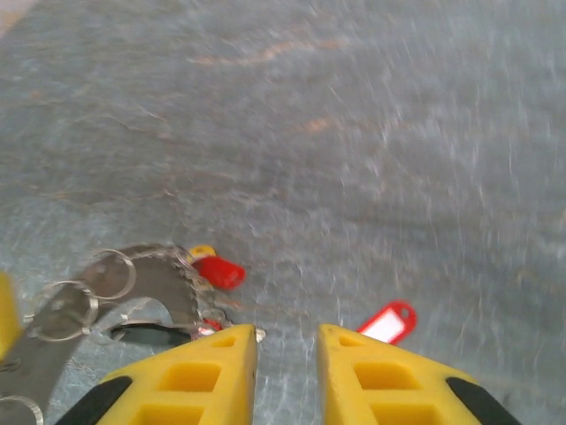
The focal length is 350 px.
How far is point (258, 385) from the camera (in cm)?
23.4
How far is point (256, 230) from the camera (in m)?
0.28
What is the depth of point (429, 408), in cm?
5.8
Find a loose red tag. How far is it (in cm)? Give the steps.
Location: (386, 323)
Endpoints: (379, 312), (401, 339)
Size in the image = sqrt((401 - 379)^2 + (339 - 312)^2) = 35 px
Actual size ≈ 2.2 cm
Distance = focal length * actual size / size in the image = 350 * 2.2 / 35 = 22.0 cm
